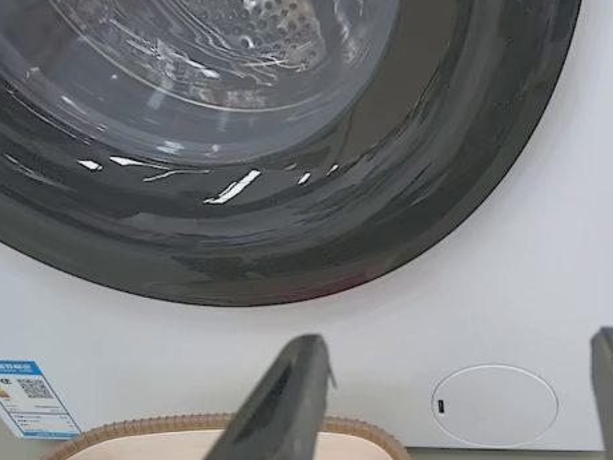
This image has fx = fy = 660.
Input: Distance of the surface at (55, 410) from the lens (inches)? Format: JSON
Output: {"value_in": 27.2}
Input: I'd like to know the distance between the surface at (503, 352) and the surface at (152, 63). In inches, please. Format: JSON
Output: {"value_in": 12.7}
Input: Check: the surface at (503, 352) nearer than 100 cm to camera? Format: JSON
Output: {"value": true}
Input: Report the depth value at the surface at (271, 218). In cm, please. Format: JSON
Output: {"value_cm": 44.3}
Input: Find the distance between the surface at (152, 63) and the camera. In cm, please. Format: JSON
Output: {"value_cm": 45.8}
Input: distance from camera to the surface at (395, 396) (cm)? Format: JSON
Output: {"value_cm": 54.9}
